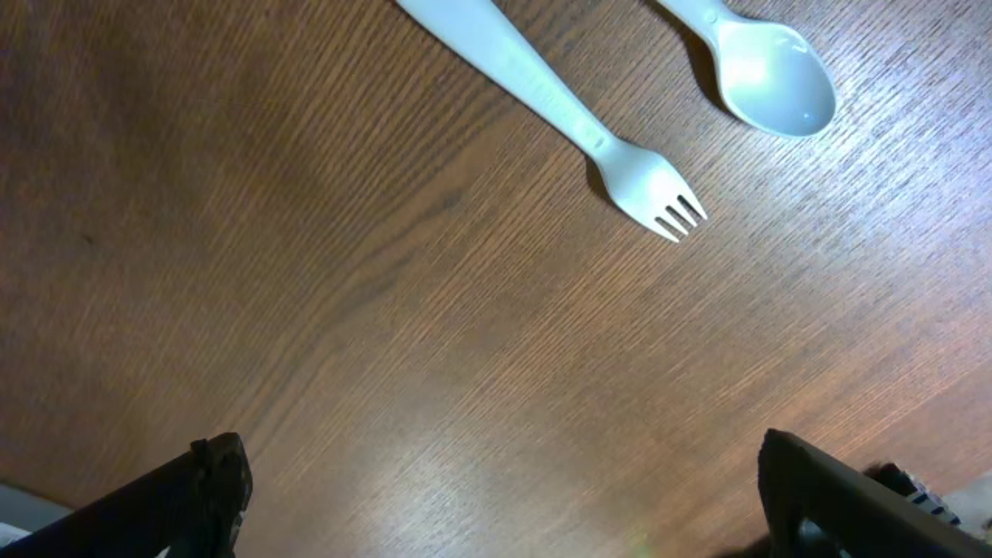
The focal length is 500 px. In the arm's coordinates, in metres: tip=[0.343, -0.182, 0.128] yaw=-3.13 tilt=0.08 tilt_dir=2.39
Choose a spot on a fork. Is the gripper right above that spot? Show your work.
Fork: at (648, 191)
Spot straight below the gripper: (475, 211)
Error right in the picture ≈ 0.069 m
Error up in the picture ≈ 0.011 m
Picture right, in the arm's axes = (cos(yaw), sin(yaw)) = (cos(-3.13), sin(-3.13)) = (-1.000, -0.012)
Picture up, in the arm's axes = (-sin(yaw), cos(yaw)) = (0.012, -1.000)
Move = error right × picture right + error up × picture up = 0.069 × (-1.000, -0.012) + 0.011 × (0.012, -1.000) = (-0.069, -0.012) m
Goal = tip + move = (0.343, -0.182) + (-0.069, -0.012) = (0.274, -0.194) m
Length of the move = √((-0.069)² + (-0.012)²) = 0.070 m
Lined up (within 0.02 m)? 0.070 ≥ 0.02, so no
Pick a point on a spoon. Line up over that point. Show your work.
Spoon: at (777, 86)
Spot straight below the gripper: (475, 211)
Error right in the picture ≈ 0.114 m
Error up in the picture ≈ 0.051 m
Picture right, in the arm's axes = (cos(yaw), sin(yaw)) = (cos(-3.13), sin(-3.13)) = (-1.000, -0.012)
Picture up, in the arm's axes = (-sin(yaw), cos(yaw)) = (0.012, -1.000)
Move = error right × picture right + error up × picture up = 0.114 × (-1.000, -0.012) + 0.051 × (0.012, -1.000) = (-0.113, -0.052) m
Goal = tip + move = (0.343, -0.182) + (-0.113, -0.052) = (0.230, -0.234) m
Length of the move = √((-0.113)² + (-0.052)²) = 0.124 m
Lined up before moving (within 0.02 m)? 0.124 ≥ 0.02, so no
